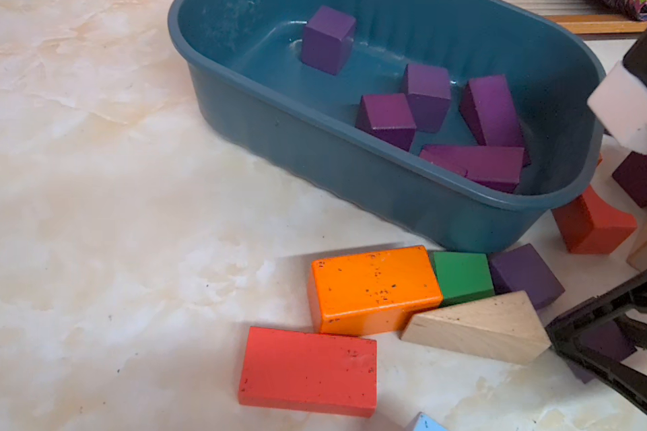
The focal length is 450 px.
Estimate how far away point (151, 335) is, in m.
0.214
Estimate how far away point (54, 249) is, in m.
0.232
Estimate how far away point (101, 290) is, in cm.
22.3
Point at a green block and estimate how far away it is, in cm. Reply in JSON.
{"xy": [460, 269], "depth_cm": 23.8}
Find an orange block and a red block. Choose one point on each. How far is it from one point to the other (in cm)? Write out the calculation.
Orange block: at (365, 288), depth ~ 21.0 cm
Red block: at (303, 372), depth ~ 19.8 cm
Gap in the image plane ~ 4.3 cm
Depth gap = 21.0 - 19.8 = 1.2 cm
Straight-line distance = sqrt(gap in the image plane**2 + depth gap**2) = sqrt(4.3**2 + 1.2**2) = 4.5 cm
